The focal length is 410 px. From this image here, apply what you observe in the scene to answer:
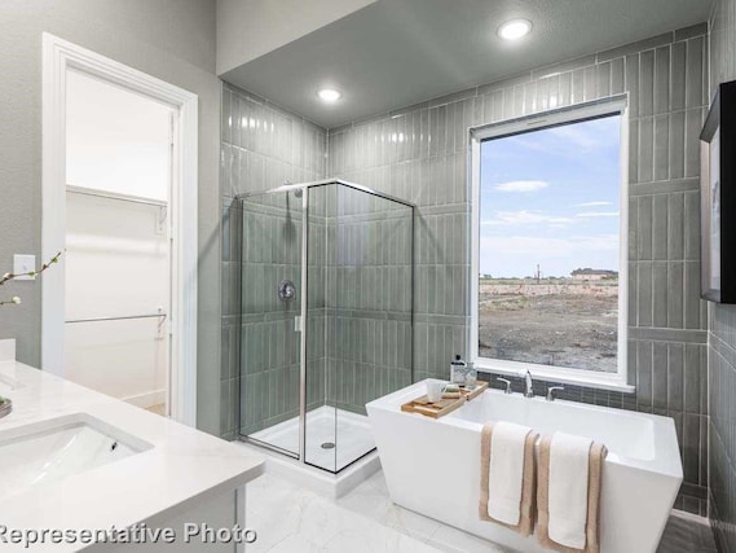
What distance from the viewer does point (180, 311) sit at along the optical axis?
270 cm

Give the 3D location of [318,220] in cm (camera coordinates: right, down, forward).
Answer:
(-32, -36, 268)

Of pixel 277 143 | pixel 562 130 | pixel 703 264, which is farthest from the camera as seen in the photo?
pixel 277 143

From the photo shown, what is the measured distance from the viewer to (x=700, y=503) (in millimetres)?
2049

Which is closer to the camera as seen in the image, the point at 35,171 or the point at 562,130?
the point at 35,171

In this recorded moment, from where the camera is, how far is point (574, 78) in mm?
2433

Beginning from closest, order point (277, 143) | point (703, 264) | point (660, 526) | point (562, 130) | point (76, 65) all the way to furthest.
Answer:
point (660, 526)
point (703, 264)
point (76, 65)
point (562, 130)
point (277, 143)

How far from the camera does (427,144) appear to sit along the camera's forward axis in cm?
306

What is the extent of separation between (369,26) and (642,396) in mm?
2523

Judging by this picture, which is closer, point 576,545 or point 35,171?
point 576,545

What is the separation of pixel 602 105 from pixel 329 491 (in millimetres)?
2786

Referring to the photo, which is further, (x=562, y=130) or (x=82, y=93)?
(x=82, y=93)

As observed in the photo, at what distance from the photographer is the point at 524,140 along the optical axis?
108 inches

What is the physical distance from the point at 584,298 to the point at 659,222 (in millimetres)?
595

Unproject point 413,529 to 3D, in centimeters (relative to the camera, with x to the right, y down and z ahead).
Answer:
(23, 126, 204)

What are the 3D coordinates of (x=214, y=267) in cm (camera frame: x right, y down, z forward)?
(-106, -6, 288)

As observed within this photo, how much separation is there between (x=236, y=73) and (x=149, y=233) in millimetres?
1961

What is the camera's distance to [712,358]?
195cm

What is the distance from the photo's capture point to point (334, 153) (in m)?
3.62

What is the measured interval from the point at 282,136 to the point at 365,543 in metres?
2.81

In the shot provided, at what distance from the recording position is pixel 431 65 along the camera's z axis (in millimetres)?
2563

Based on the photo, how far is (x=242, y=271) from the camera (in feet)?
9.89

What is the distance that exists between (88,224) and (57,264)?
5.48 ft
